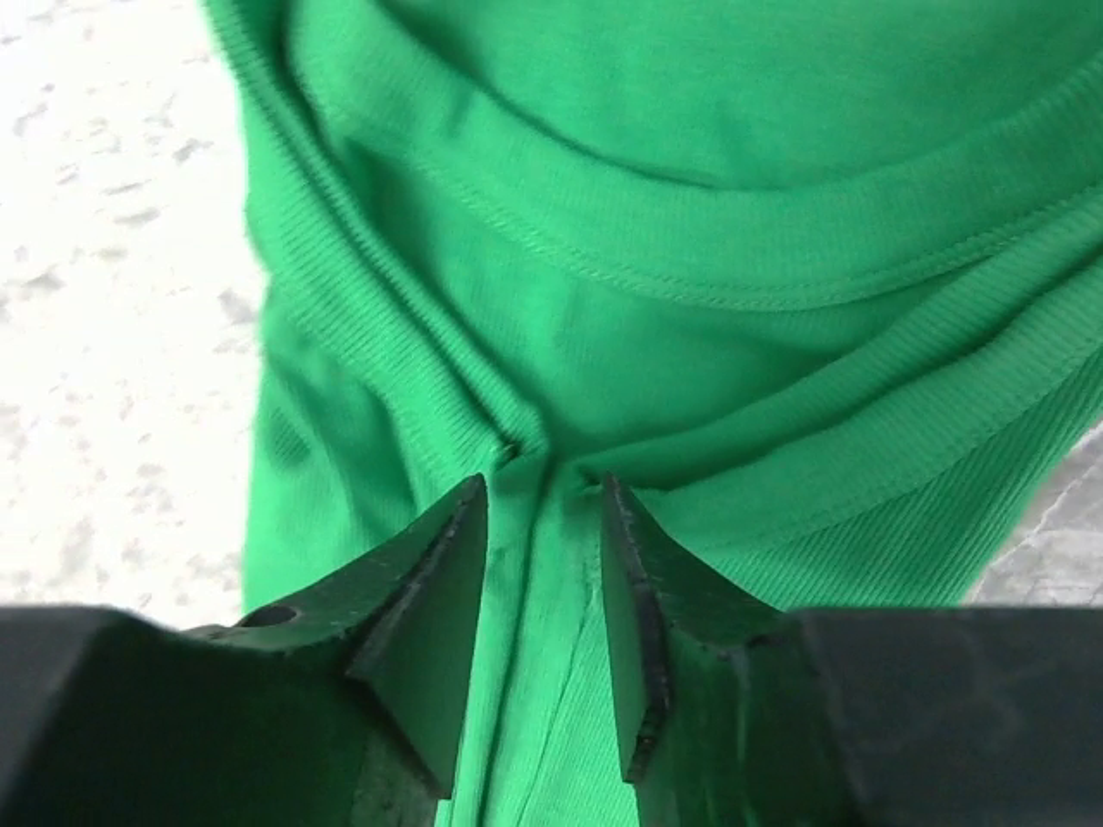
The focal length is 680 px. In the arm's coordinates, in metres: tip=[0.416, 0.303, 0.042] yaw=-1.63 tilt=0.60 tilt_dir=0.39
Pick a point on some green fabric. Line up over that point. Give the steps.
Green fabric: at (755, 259)
Spot straight below the gripper: (564, 462)
Error right in the image: about 0.040 m
Error up in the image: about 0.049 m
Image right, in the arm's axes = (cos(yaw), sin(yaw)) = (cos(-1.63), sin(-1.63)) = (-0.059, -0.998)
Image up, in the arm's axes = (-sin(yaw), cos(yaw)) = (0.998, -0.059)
Move = error right * image right + error up * image up = 0.040 * (-0.059, -0.998) + 0.049 * (0.998, -0.059) = (0.047, -0.043) m
New position = tip + move = (0.416, 0.303) + (0.047, -0.043) = (0.463, 0.260) m
Distance to move = sqrt(0.047^2 + (-0.043)^2) = 0.064 m
Lined up to begin with (within 0.02 m)? 0.064 >= 0.02, so no
